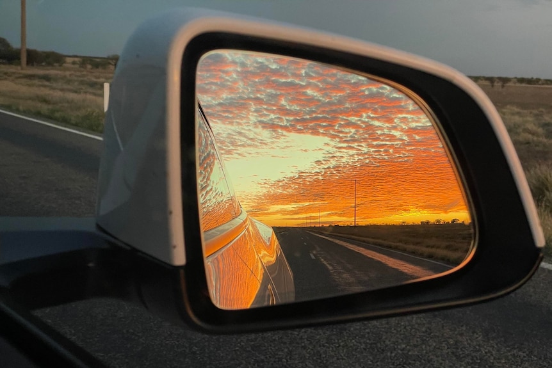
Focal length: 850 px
Prompt: dist the white mirror casing near (157, 124) to the mirror glass near (319, 182)?
Response: 5 inches.

Prompt: dist the point at (305, 187) to the point at (451, 169)?
[a] 2 inches
[b] 5 inches
Response: b

Prompt: dist the point at (355, 202) to the point at (159, 69)?
[a] 13 inches
[b] 7 inches
[c] 3 inches
[d] 27 inches
Response: b

Prompt: Compare the depth of the mirror glass near (319, 182) and the white mirror casing near (157, 124); which is closer to the camera?
[a] the white mirror casing
[b] the mirror glass
Response: a

Prompt: Which is closer to where the photo was taken from, the point at (305, 187) or the point at (159, 69)?
[a] the point at (159, 69)
[b] the point at (305, 187)
Response: a

Prompt: Are the camera and the point at (451, 169) less than 54 inches apart?
[a] No
[b] Yes
Response: b

Prompt: Tell me the distance between the camera and the point at (355, 202).
[a] 41 inches
[b] 20 inches
[c] 10 inches
[d] 5 inches
Response: b

